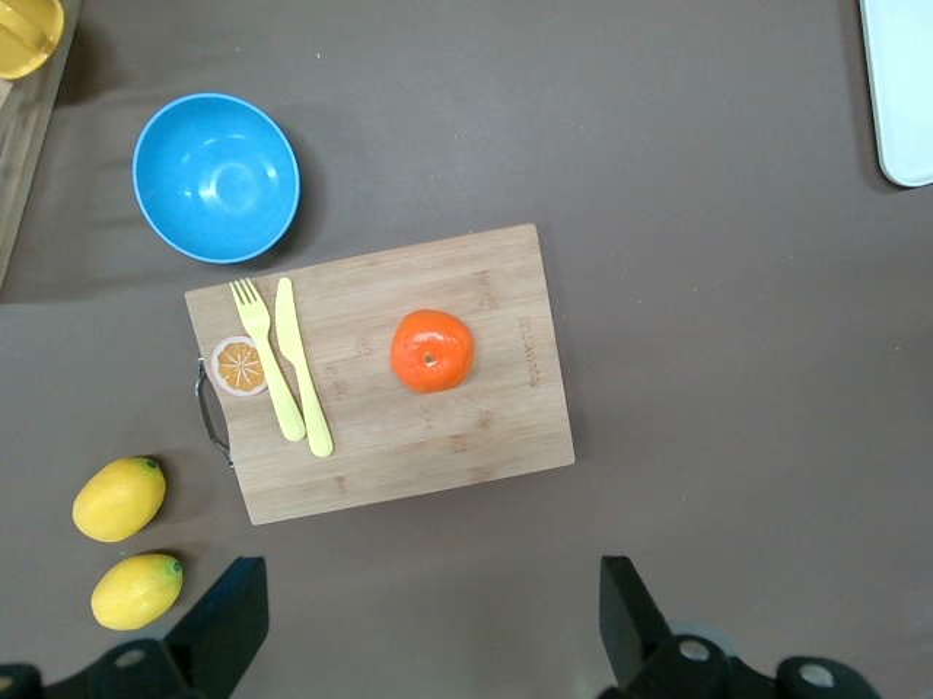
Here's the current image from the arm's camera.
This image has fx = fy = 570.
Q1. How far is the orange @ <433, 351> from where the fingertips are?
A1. The separation between the fingertips and the orange @ <433, 351> measures 32.0 cm.

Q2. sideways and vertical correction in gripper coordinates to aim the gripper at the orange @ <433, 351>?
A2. To center the orange @ <433, 351> on the tool axis, the gripper moves 2.2 cm to the left and 3.8 cm up.

